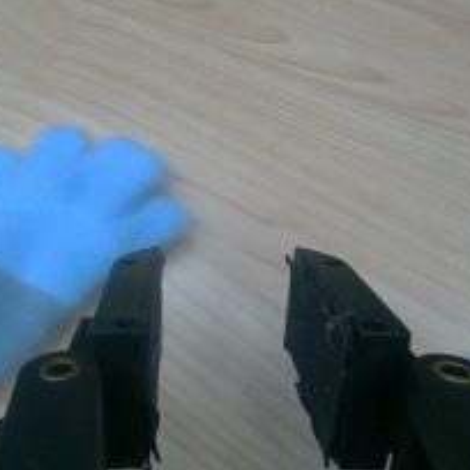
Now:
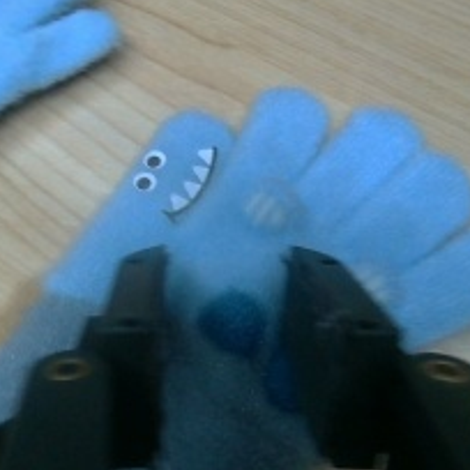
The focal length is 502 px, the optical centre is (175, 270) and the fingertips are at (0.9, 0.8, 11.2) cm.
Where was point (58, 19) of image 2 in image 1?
[139, 206]
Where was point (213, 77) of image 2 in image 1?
[263, 251]
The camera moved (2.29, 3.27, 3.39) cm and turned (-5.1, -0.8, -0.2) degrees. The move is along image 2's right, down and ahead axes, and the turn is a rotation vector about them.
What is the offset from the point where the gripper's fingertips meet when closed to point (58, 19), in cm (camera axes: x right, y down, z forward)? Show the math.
Same point in image 1: (139, 206)
Lens distortion: small
Corrected for the turn = (139, 206) rotated by (5.1, 0.8, 0.2) degrees = (146, 160)
Shift in y = 160 - 19 = 141 px
Pixels from centre = 160 - 270 = -110 px
Depth = (focal length · move down - pixels from centre · move ahead) / shift = (502 · 3.27 - (-110) · 3.39) / 141 = (1641.54 - (-372.9)) / 141 = 2014.44 / 141 = 14.3 cm
Right of the camera = (x - centre x) · depth / focal length = (58 - 175) · 14.3 / 502 = -3.3 cm
Down from the camera = (y - centre y) · depth / focal length = (19 - 270) · 14.3 / 502 = -7.2 cm
Offset = (right, down, depth) - fingertips = (-3.3, -7.2, 14.3) - (0.9, 0.8, 11.2) = (-4.2, -8.0, 3.1) cm
If I closed now, would that point be between the fingertips? no
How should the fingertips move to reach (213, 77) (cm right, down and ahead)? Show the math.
Same point in image 1: (263, 251)
Lens distortion: small
Corrected for the turn = (263, 251) rotated by (5.1, 0.8, 0.2) degrees = (271, 206)
Shift in y = 206 - 77 = 129 px
Pixels from centre = 206 - 270 = -64 px
Depth = (focal length · move down - pixels from centre · move ahead) / shift = (502 · 3.27 - (-64) · 3.39) / 129 = (1641.54 - (-216.96)) / 129 = 1858.5 / 129 = 14.4 cm
Right of the camera = (x - centre x) · depth / focal length = (213 - 175) · 14.4 / 502 = 1.1 cm
Down from the camera = (y - centre y) · depth / focal length = (77 - 270) · 14.4 / 502 = -5.5 cm
Offset = (right, down, depth) - fingertips = (1.1, -5.5, 14.4) - (0.9, 0.8, 11.2) = (0.2, -6.3, 3.2) cm
If I closed now, would that point be between the fingertips? no
